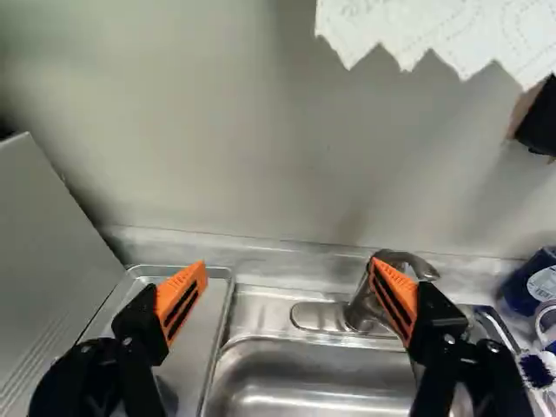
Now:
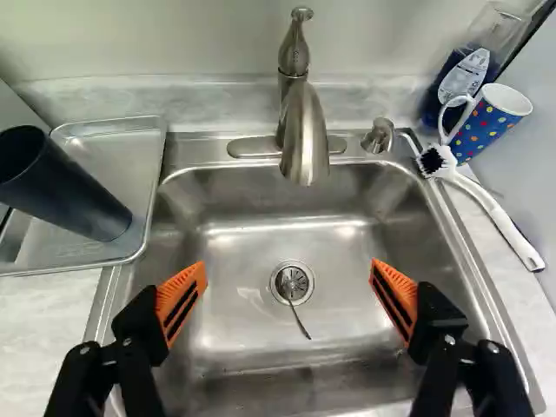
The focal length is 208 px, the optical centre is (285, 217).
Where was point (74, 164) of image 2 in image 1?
hidden
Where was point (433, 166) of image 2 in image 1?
[539, 378]
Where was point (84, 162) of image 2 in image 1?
hidden
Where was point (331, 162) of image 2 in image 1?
hidden
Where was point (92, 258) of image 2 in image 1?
out of view
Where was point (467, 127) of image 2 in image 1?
out of view
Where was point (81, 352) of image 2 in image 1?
on the gripper
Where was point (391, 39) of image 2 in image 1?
[472, 233]
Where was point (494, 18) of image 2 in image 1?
out of view
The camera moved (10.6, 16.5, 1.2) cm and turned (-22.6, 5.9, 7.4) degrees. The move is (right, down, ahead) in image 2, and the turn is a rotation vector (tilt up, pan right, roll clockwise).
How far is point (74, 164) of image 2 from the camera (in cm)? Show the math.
Same point in image 1: hidden, so can't triangulate
Estimated depth ~ 25.0 cm
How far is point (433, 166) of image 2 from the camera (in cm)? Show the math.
Same point in image 1: (539, 378)
Lens distortion: too large to triangulate
Estimated depth ~ 41.1 cm
